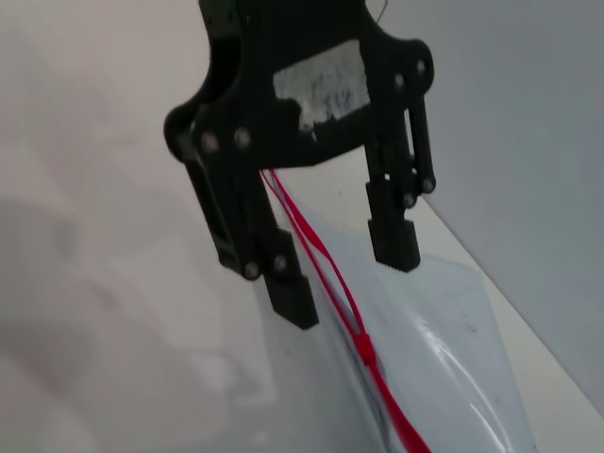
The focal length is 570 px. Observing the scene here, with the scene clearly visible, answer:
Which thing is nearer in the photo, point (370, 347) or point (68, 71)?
point (370, 347)

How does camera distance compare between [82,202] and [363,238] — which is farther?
[363,238]

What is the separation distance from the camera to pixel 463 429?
0.352 m

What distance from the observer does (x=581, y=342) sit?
0.411m

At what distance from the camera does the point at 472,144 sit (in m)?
0.459

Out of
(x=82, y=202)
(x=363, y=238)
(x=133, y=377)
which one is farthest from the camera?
(x=363, y=238)

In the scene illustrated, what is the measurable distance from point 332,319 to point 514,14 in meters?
0.237

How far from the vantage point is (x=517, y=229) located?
439mm

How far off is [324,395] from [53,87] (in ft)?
0.979

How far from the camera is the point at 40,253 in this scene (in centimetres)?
32.3

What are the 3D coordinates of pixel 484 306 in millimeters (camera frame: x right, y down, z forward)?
(136, 61, 443)

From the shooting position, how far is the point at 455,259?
18.55 inches

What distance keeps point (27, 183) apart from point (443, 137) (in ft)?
1.046

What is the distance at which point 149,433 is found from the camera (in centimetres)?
27.7

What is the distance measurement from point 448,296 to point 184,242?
7.92 inches

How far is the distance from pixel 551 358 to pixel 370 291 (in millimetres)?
149

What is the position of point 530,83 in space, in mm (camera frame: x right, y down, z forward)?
(153, -99, 397)

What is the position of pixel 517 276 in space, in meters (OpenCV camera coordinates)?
(0.163, 0.038, 0.448)

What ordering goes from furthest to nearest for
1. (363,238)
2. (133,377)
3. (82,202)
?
(363,238), (82,202), (133,377)

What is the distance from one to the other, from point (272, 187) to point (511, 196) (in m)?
0.182

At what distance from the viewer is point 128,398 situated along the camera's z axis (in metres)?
0.285

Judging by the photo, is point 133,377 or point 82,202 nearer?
point 133,377

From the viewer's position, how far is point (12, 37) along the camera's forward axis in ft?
1.478
